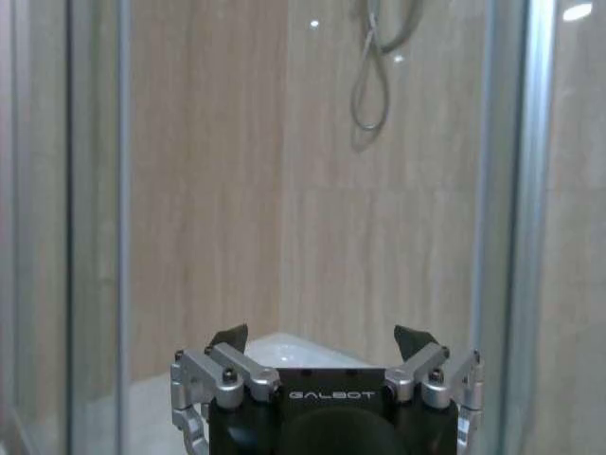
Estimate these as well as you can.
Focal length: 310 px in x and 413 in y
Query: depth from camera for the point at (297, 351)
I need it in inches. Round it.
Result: The camera is 43 in from the point at (297, 351).
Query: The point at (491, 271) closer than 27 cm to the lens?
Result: no
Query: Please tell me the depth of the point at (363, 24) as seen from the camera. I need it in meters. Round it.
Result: Depth: 1.03 m.
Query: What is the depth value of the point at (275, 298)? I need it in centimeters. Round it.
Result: Maybe 120 cm.
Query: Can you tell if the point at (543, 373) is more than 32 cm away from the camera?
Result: yes
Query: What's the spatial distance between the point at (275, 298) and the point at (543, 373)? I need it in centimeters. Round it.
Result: Looks like 83 cm.
